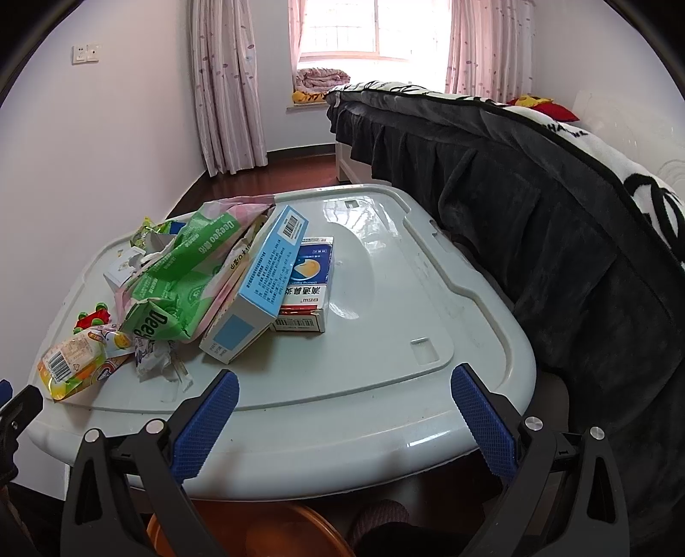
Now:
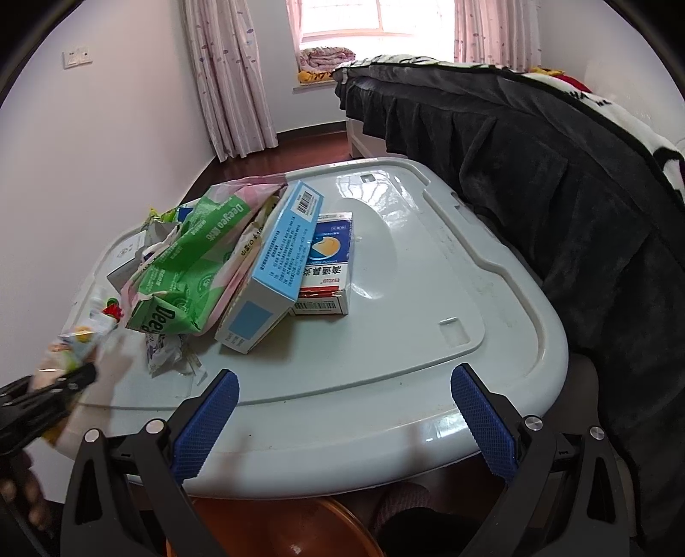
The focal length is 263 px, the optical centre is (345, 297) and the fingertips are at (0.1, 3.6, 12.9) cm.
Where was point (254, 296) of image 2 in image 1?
[239, 311]
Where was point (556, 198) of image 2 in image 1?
[529, 228]
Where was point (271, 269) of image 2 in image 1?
[256, 287]
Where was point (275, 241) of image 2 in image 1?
[260, 262]
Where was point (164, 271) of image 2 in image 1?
[157, 280]
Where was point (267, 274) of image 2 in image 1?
[252, 291]
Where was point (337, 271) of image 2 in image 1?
[316, 291]
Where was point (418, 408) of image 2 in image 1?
[390, 419]
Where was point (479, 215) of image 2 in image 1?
[456, 243]
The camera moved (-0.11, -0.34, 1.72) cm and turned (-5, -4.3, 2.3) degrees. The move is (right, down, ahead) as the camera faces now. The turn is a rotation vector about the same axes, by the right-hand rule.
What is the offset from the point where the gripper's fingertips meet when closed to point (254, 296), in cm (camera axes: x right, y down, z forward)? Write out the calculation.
In image 1: (239, 311)
Lens distortion: too large to triangulate
Depth by eye ≈ 15.0 cm
Right of the camera ≈ -5.4 cm
Down from the camera ≈ 0.0 cm
Offset = (right, down, depth) - fingertips = (-5.4, 0.0, 15.0) - (0.1, 3.6, 12.9) = (-5.5, -3.6, 2.1) cm
Between the fingers? no
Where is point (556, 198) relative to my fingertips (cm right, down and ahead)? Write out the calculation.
In image 1: (529, 228)
Lens distortion: too large to triangulate
Depth by eye ≈ 18.9 cm
Right of the camera ≈ 21.5 cm
Down from the camera ≈ -10.0 cm
Offset = (right, down, depth) - fingertips = (21.5, -10.0, 18.9) - (0.1, 3.6, 12.9) = (21.4, -13.6, 6.0) cm
Between the fingers? no
